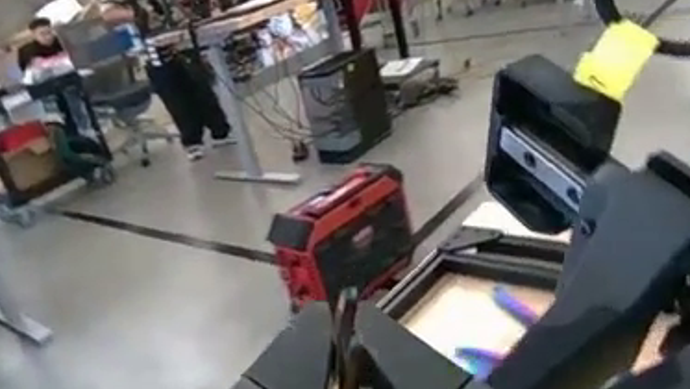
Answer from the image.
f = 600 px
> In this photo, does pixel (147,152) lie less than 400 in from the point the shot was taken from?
yes
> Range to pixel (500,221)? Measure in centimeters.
84.8 cm
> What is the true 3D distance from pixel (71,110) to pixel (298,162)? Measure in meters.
1.776 m
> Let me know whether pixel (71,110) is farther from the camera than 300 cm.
yes
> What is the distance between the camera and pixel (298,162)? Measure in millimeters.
3996 mm
